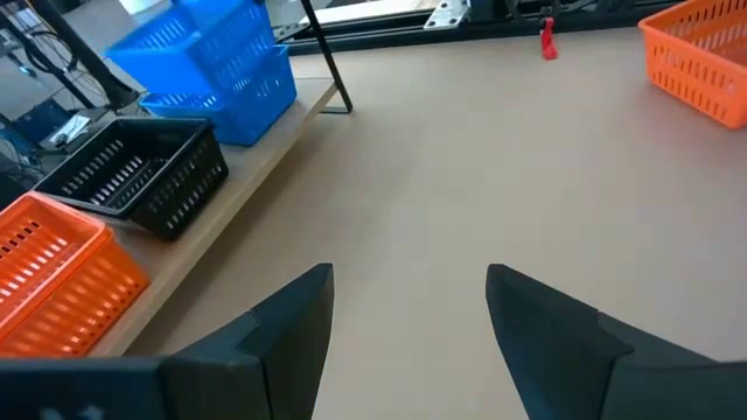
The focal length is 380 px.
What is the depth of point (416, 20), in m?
0.530
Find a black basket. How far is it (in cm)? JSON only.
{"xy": [172, 173], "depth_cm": 30.7}
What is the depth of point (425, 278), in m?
0.283
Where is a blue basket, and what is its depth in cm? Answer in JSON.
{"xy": [206, 41], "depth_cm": 32.0}
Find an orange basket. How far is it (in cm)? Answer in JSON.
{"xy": [74, 280], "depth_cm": 26.2}
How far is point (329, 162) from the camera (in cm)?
40.8
